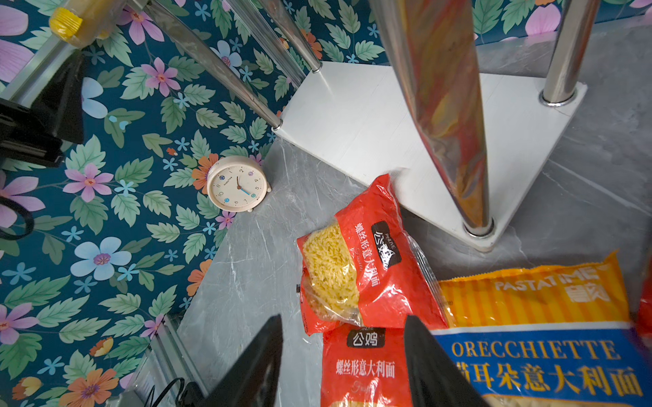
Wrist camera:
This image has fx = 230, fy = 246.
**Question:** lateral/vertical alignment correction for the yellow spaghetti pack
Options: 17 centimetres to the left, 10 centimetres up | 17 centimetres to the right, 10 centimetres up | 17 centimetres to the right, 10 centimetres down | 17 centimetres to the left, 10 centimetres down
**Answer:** 17 centimetres to the right, 10 centimetres down

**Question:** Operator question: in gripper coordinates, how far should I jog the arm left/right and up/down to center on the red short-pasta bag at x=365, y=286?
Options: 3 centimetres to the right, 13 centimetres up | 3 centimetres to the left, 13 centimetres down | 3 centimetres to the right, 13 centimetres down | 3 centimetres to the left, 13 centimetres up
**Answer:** 3 centimetres to the right, 13 centimetres down

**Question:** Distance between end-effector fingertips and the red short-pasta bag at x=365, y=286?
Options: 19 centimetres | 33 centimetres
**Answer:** 19 centimetres

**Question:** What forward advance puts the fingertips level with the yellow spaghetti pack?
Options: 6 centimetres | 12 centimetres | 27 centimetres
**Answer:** 6 centimetres

